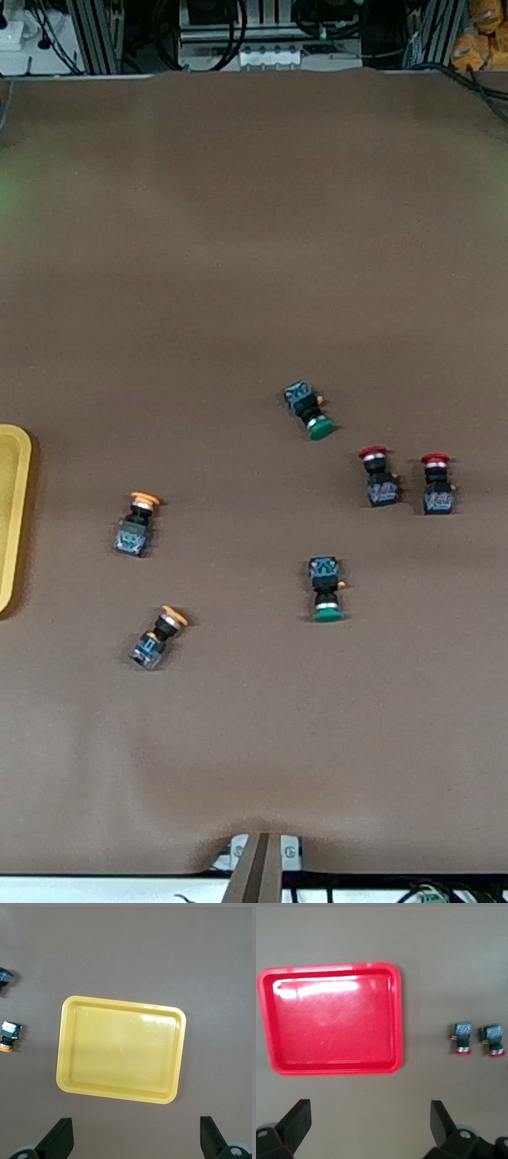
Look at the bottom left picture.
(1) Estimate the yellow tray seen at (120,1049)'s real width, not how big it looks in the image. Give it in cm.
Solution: 33.2 centimeters
